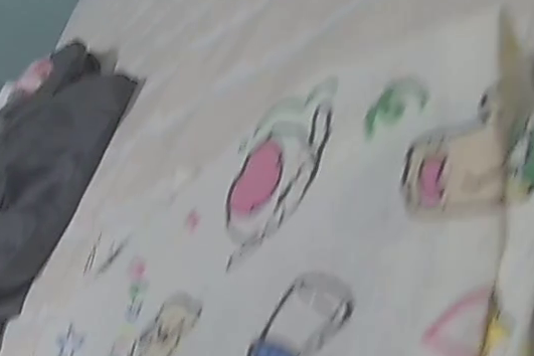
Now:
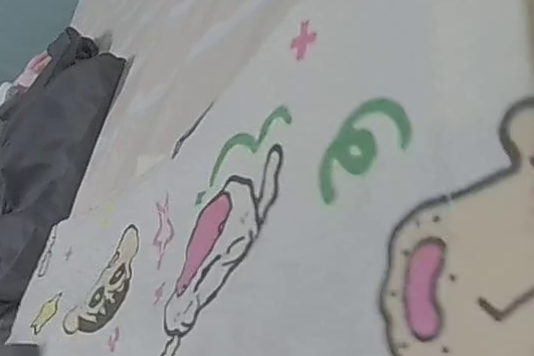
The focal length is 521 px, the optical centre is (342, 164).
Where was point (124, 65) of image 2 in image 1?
[136, 84]
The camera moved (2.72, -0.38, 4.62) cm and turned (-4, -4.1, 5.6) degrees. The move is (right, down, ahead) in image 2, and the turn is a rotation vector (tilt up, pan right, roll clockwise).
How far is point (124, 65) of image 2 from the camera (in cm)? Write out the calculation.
In image 1: (136, 84)
Lens distortion: too large to triangulate
Depth ≈ 49.5 cm
